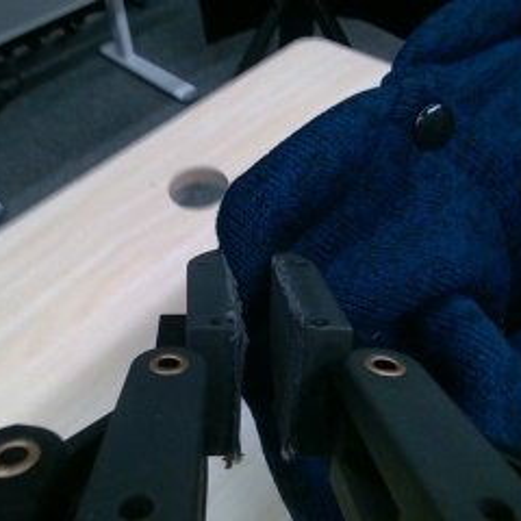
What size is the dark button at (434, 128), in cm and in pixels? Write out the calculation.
Real size ≈ 1.0 cm
Edges: (434, 105), (434, 148)
Size in pixels = 148 − 105 = 43 px
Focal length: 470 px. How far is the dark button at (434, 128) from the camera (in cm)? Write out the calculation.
Distance from the camera = focal length × real size / size in pixels = 470 × 1.0 / 43 = 10.9 cm
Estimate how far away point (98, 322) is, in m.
0.314
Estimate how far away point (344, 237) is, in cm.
10.5
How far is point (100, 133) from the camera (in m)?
1.687
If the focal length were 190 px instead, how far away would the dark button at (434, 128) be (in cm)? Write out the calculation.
Distance from the camera = focal length × real size / size in pixels = 190 × 1.0 / 43 = 4.4 cm
